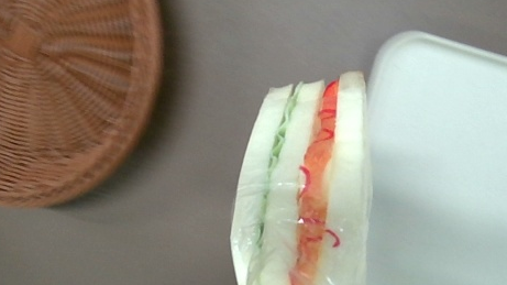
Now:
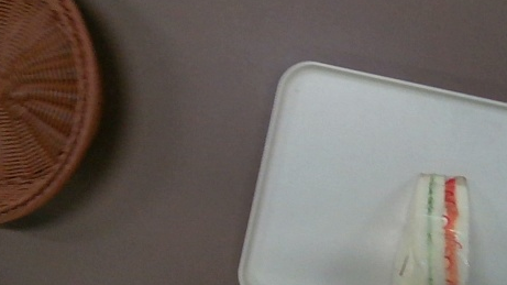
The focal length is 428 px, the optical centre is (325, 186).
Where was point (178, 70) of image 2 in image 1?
[251, 31]
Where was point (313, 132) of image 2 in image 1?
[412, 118]
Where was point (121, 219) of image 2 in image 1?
[175, 204]
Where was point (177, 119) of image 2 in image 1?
[247, 91]
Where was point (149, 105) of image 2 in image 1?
[213, 71]
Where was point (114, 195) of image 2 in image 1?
[168, 176]
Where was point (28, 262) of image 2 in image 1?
[64, 245]
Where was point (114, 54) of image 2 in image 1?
[172, 5]
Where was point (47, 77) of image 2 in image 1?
[89, 30]
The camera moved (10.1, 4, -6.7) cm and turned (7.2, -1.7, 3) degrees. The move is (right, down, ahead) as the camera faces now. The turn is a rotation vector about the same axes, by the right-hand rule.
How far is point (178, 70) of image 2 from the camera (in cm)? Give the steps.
In image 1: (251, 31)
Lens distortion: small
Without the rotation = (251, 31) rotated by (-7.2, 1.7, -3) degrees = (260, 94)
Disparity in x = 260 - 178 = 82 px
Pixels from centre = 260 - 325 = -65 px
Depth = (focal length · move right - pixels from centre · move ahead) / disparity = (428 · 10.1 - (-65) · (-6.7)) / 82 = (4322.8 - 435.5) / 82 = 3887.3 / 82 = 47.4 cm
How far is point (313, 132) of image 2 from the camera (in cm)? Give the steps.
In image 1: (412, 118)
Lens distortion: small
Without the rotation = (412, 118) rotated by (-7.2, 1.7, -3) degrees = (422, 167)
Disparity in x = 422 - 313 = 109 px
Pixels from centre = 422 - 325 = 97 px
Depth = (focal length · move right - pixels from centre · move ahead) / disparity = (428 · 10.1 - 97 · (-6.7)) / 109 = (4322.8 - (-649.9)) / 109 = 4972.7 / 109 = 45.6 cm
